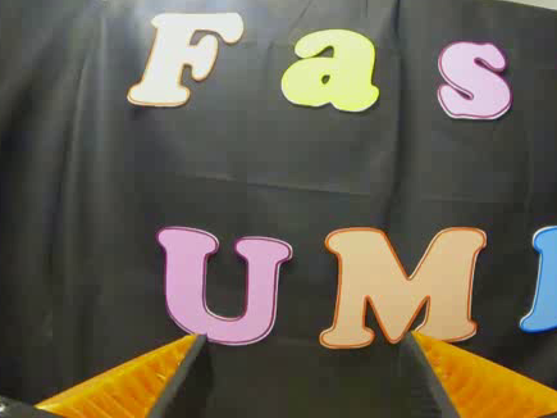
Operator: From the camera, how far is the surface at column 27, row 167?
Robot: 815 mm
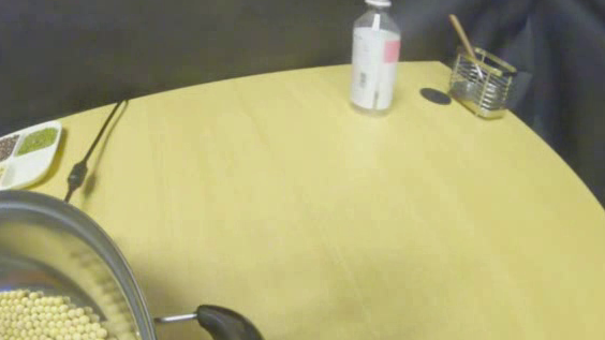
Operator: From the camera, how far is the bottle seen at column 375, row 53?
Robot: 419 mm
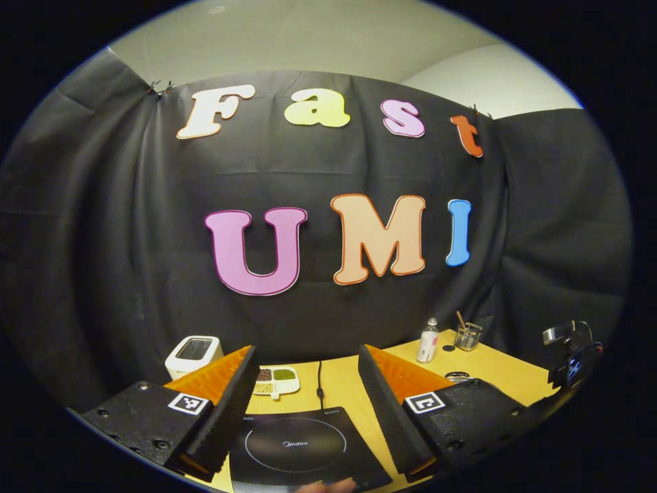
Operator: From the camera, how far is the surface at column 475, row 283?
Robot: 806 mm
